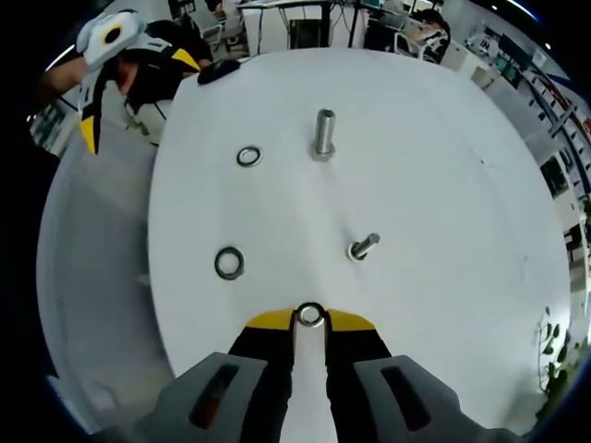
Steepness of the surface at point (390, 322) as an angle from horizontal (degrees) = 0°
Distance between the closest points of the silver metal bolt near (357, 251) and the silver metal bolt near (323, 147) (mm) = 107 mm
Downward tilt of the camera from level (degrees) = 69°
